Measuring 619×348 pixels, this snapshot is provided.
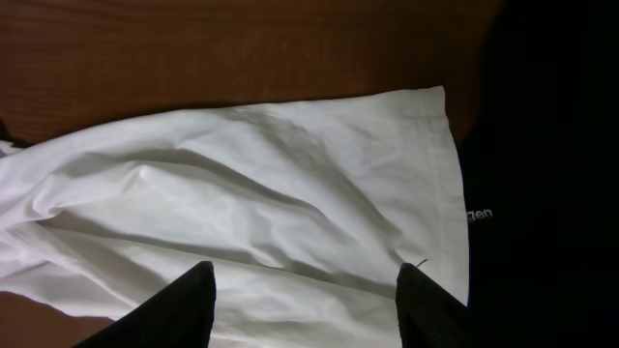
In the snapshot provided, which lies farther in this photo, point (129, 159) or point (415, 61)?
point (129, 159)

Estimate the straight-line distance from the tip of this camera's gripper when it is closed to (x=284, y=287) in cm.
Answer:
18.1

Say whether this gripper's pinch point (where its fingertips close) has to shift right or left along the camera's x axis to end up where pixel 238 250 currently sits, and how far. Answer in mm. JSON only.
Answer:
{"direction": "left", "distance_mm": 59}

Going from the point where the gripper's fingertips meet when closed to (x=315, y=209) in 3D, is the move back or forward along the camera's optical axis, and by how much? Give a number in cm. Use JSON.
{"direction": "forward", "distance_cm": 16.9}

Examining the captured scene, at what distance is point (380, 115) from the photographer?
258 mm

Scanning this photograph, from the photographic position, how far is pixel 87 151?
0.912 feet

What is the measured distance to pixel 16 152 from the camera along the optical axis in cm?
30.0

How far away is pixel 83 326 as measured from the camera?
29.0 cm

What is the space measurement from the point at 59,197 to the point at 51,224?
0.049 metres

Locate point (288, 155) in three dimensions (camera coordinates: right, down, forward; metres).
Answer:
(-0.015, -0.015, 0.268)

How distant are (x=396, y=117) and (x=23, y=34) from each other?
1.209 ft

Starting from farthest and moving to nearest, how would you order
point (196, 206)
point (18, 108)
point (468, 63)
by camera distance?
point (18, 108), point (196, 206), point (468, 63)

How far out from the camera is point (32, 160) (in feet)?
0.886

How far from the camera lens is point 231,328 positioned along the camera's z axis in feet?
0.887

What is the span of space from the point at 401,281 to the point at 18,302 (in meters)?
0.382

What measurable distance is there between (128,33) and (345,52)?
0.205 m

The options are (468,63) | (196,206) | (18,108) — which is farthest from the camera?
(18,108)

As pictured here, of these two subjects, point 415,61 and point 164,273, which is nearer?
point 415,61

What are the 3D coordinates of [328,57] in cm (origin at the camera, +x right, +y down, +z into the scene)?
(1.8, -9.8, 26.6)

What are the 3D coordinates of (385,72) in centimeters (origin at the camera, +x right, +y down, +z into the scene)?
(6.5, -8.2, 25.9)

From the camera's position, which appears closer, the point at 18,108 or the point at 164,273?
the point at 164,273

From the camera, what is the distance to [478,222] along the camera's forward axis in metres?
0.237

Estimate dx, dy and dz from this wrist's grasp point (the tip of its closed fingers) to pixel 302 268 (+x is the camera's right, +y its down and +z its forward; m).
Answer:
(-0.003, 0.046, 0.169)

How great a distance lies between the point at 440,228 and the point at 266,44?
0.212 m

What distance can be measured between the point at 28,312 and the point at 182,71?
0.901 feet

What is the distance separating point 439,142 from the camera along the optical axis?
25.1 cm

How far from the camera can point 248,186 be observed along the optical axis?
0.272 metres
